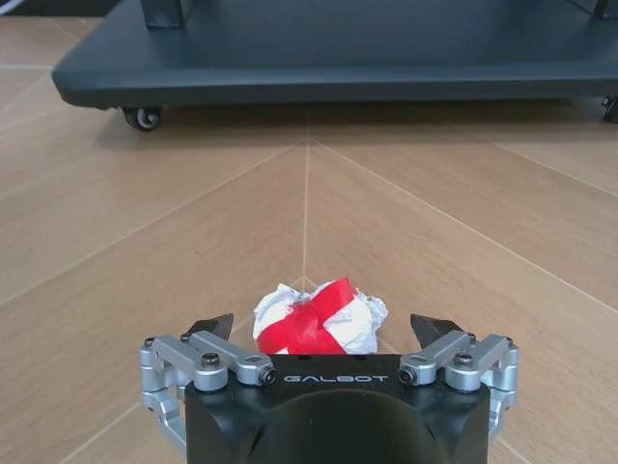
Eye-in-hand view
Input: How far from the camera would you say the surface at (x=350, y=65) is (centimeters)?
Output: 37.0 centimeters, roughly.
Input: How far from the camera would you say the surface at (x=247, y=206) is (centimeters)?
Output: 35.8 centimeters, roughly.
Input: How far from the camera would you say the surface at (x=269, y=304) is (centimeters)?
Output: 23.7 centimeters, roughly.
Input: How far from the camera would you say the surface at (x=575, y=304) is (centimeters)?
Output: 27.7 centimeters, roughly.
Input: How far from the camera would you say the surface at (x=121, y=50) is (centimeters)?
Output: 39.6 centimeters, roughly.
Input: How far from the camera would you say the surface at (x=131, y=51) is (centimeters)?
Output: 39.4 centimeters, roughly.
